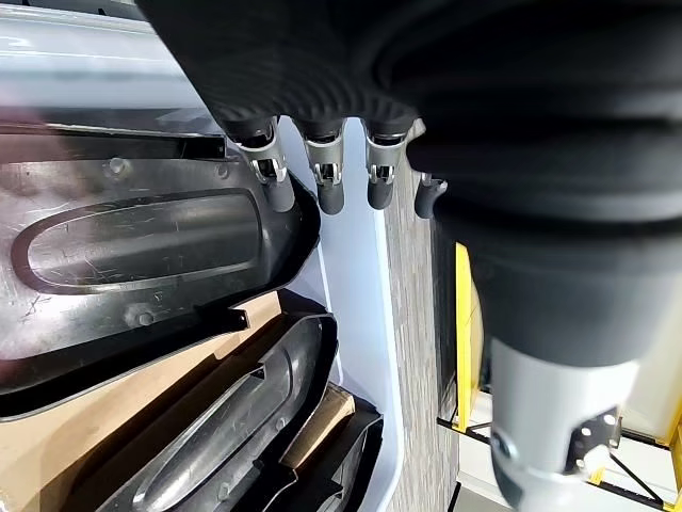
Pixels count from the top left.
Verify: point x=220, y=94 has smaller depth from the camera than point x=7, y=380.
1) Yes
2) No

1

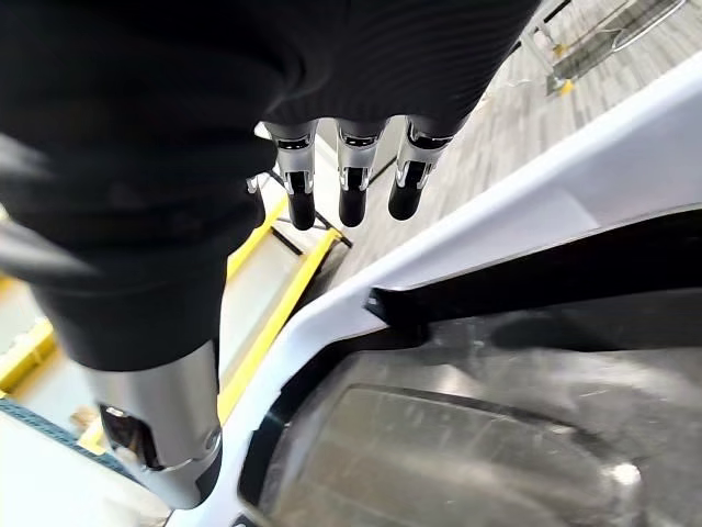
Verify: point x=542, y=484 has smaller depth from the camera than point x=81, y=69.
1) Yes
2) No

2

